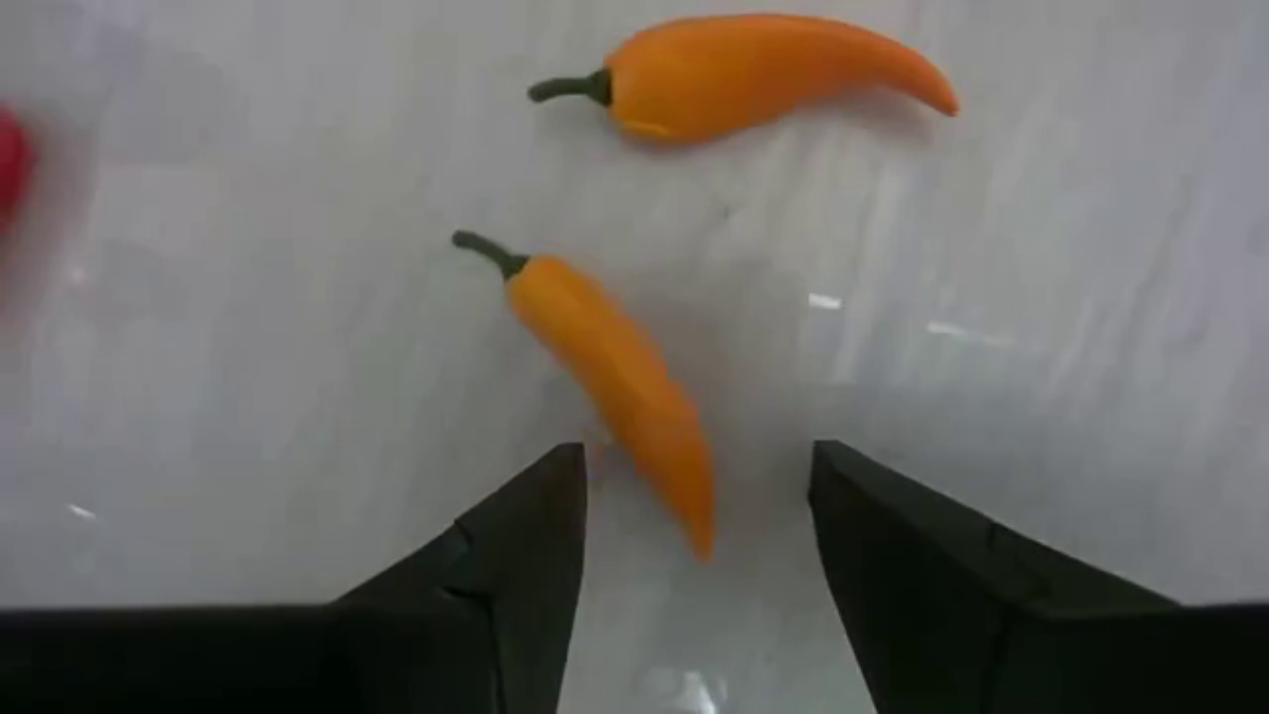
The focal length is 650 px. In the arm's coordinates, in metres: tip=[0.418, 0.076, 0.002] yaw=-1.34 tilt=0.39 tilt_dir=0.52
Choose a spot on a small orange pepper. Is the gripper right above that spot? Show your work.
Small orange pepper: at (617, 381)
Going straight down, the gripper lands at: (702, 470)
Error right in the image ≈ -0.013 m
Error up in the image ≈ 0.014 m
Image right, in the arm's axes = (cos(yaw), sin(yaw)) = (cos(-1.34), sin(-1.34)) = (0.229, -0.973)
Image up, in the arm's axes = (-sin(yaw), cos(yaw)) = (0.973, 0.229)
Move = error right * image right + error up * image up = -0.013 * (0.229, -0.973) + 0.014 * (0.973, 0.229) = (0.011, 0.016) m
Target = tip + move = (0.418, 0.076) + (0.011, 0.016) = (0.429, 0.092) m
Length of the move = sqrt(0.011^2 + 0.016^2) = 0.019 m
Lined up (within 0.02 m)? 0.019 < 0.02, so yes
